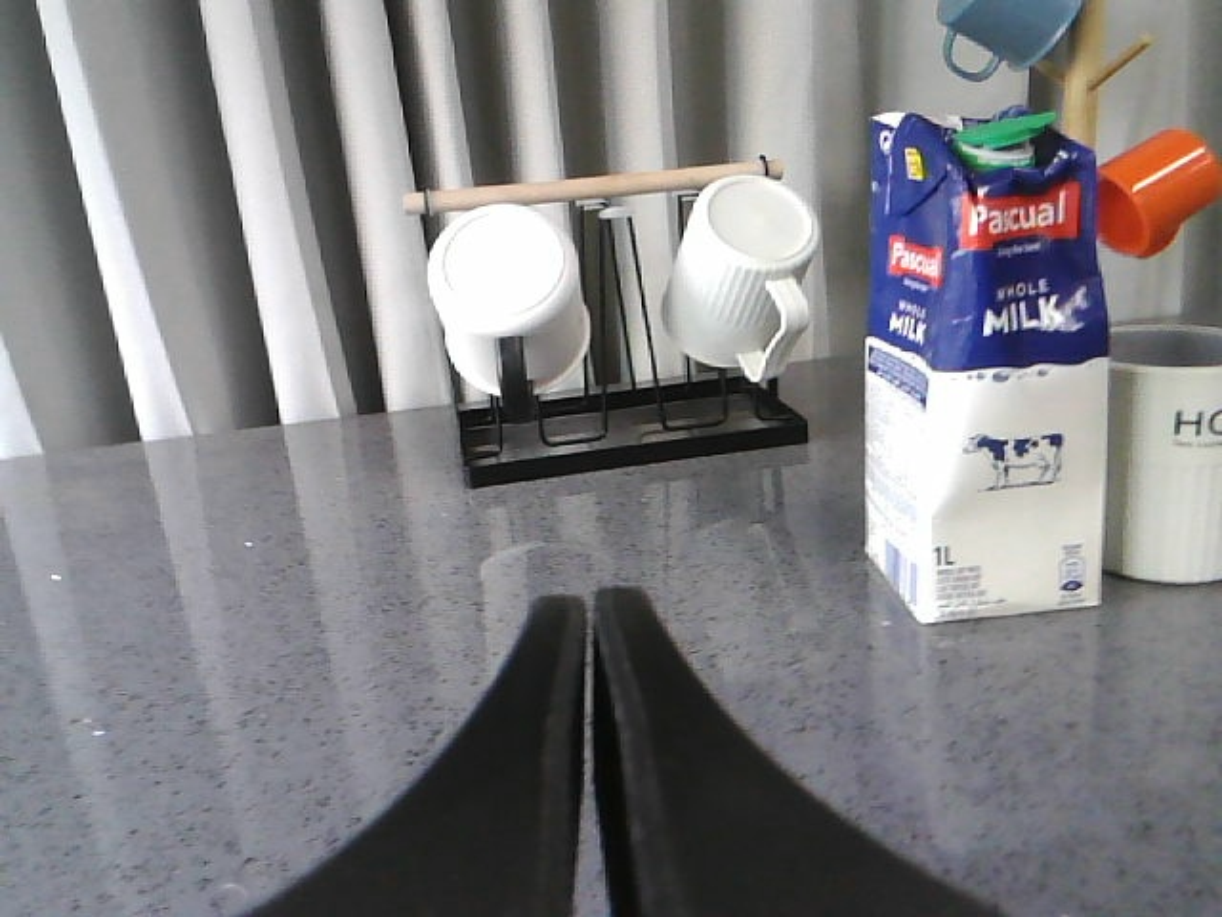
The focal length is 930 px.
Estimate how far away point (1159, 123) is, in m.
0.780
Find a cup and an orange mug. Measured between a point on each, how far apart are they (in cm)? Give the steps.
Cup: pixel (1165, 405), depth ≈ 37.8 cm
Orange mug: pixel (1169, 176), depth ≈ 65.4 cm
Offset in the image plane ≈ 23.1 cm
Depth offset = 65.4 - 37.8 = 27.6 cm
Straight-line distance = √(offset in the image plane² + depth offset²) = √(23.1² + 27.6²) = 36.0 cm
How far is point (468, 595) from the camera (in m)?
0.448
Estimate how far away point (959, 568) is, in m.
0.381
